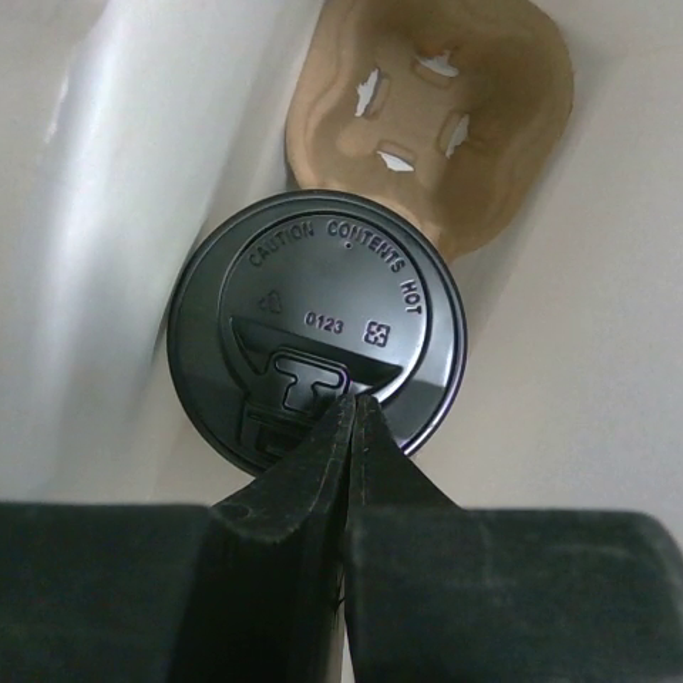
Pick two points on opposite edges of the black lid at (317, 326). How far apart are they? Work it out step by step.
True span ≈ 7.8 cm
Edges: (168, 346), (462, 308)
Span in pixels = √((462 - 168)² + (346 - 308)²) = 296 px
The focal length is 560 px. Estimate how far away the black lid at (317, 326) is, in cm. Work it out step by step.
Distance = focal length × true span / span in pixels = 560 × 7.8 / 296 = 14.8 cm
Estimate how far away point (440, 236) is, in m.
0.225
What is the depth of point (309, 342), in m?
0.148
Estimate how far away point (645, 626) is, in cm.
3.0
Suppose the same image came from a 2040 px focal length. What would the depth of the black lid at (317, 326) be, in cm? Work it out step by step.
Distance = focal length × true span / span in pixels = 2040 × 7.8 / 296 = 53.8 cm
